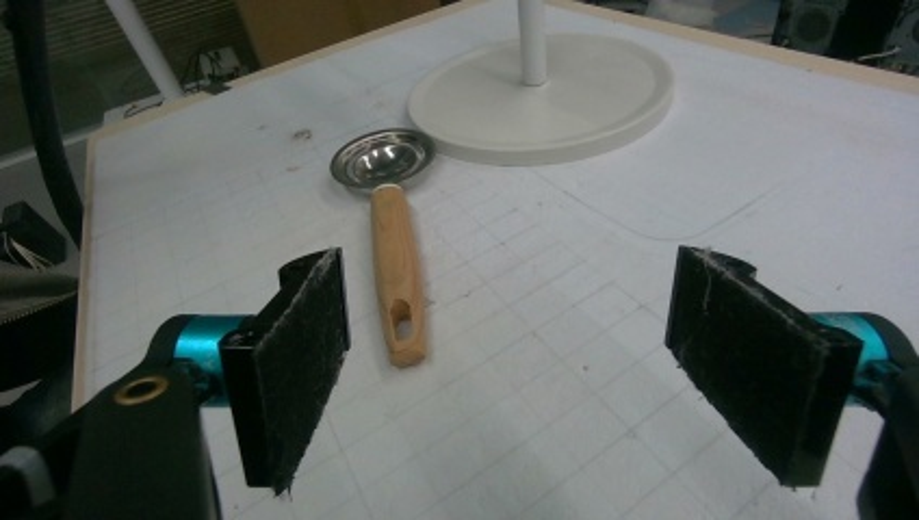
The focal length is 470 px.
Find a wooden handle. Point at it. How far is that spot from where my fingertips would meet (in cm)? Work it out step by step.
Where the fingertips would meet: pixel (497, 286), depth ≈ 11.2 cm
Wooden handle: pixel (397, 271), depth ≈ 23.2 cm
Ahead = object depth - fingertip depth = 23.2 - 11.2 = 12.0 cm
Right of the fingertips ≈ -3.9 cm
Down from the fingertips ≈ 0.0 cm
Total distance = sqrt(ahead^2 + right^2 + down^2) = sqrt(12.0^2 + (-3.9)^2 + 0.0^2) = 12.6 cm
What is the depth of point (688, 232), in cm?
24.3
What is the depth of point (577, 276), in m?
0.233
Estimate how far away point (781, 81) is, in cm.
34.2
